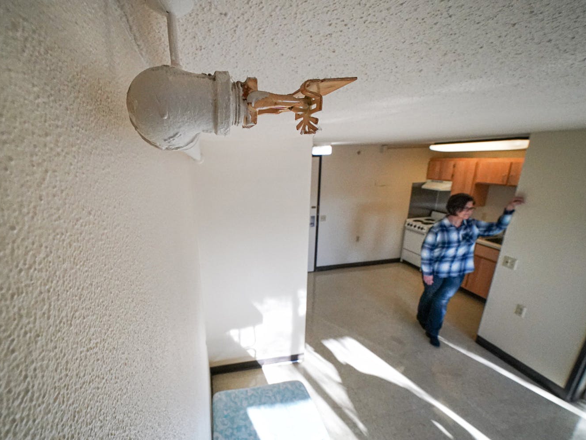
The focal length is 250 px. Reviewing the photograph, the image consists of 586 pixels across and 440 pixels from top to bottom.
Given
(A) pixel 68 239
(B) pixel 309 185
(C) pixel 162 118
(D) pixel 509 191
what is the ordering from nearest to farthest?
(A) pixel 68 239
(C) pixel 162 118
(B) pixel 309 185
(D) pixel 509 191

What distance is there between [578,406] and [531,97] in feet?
8.75

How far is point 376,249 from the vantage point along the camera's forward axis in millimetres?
4566

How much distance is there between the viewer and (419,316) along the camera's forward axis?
9.35ft

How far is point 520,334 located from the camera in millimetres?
2242

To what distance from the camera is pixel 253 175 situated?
193cm

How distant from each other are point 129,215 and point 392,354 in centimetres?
279

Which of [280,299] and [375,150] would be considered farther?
[375,150]

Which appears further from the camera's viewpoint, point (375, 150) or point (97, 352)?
point (375, 150)

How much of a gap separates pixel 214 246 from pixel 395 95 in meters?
1.66

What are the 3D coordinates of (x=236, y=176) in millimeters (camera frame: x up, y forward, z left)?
(334, 1903, 431)

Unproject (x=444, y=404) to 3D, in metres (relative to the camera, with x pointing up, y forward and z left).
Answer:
(-1.47, 1.95, -1.21)

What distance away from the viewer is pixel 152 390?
0.41 meters

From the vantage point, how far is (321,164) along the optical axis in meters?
3.88

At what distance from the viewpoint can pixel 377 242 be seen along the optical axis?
4543 mm

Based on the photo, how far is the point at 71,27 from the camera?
0.22 m

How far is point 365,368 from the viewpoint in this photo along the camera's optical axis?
2.30m

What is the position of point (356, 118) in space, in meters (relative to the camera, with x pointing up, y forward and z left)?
(0.47, 1.15, -0.30)

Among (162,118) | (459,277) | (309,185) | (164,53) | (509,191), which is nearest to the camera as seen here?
(162,118)

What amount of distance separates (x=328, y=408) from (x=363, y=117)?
2110 millimetres

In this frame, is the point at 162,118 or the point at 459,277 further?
the point at 459,277

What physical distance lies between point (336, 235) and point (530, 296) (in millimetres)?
2549

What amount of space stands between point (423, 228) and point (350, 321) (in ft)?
7.14
